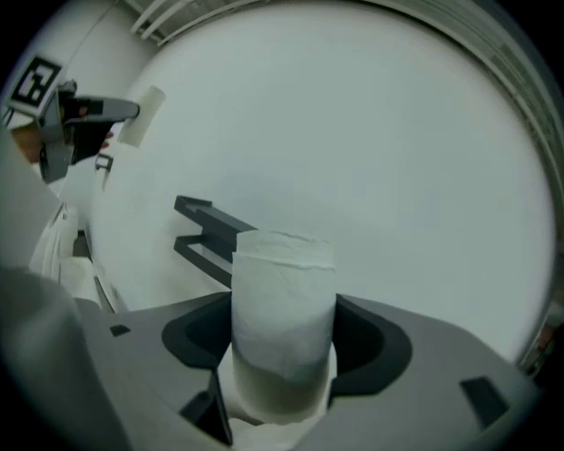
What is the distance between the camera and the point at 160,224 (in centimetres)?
30.4

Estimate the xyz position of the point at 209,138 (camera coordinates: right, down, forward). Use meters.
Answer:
(-0.176, -0.211, 0.275)

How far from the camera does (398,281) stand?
0.652ft

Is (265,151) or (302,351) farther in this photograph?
(265,151)

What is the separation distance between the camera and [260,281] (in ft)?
0.220

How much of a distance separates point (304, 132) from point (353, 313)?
0.295 meters

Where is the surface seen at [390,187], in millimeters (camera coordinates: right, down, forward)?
(198, -70, 208)

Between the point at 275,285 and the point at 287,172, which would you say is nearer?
the point at 275,285

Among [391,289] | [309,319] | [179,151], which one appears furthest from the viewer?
[179,151]

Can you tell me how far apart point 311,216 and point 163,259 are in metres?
0.399

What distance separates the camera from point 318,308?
0.067 meters

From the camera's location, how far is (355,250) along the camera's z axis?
0.219 meters

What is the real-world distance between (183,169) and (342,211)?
376 millimetres

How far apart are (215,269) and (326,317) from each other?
0.176m

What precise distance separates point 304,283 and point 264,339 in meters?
0.039

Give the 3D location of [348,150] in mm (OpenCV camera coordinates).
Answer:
(126, -143, 225)

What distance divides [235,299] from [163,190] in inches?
15.62

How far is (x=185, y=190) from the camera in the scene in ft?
0.934

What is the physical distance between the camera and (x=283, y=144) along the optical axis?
0.817 ft

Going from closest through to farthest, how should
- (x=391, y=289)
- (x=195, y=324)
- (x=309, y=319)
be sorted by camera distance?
1. (x=195, y=324)
2. (x=309, y=319)
3. (x=391, y=289)

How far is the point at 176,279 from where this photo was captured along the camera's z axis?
11.61 inches

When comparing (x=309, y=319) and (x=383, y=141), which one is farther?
(x=383, y=141)

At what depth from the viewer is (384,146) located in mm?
211
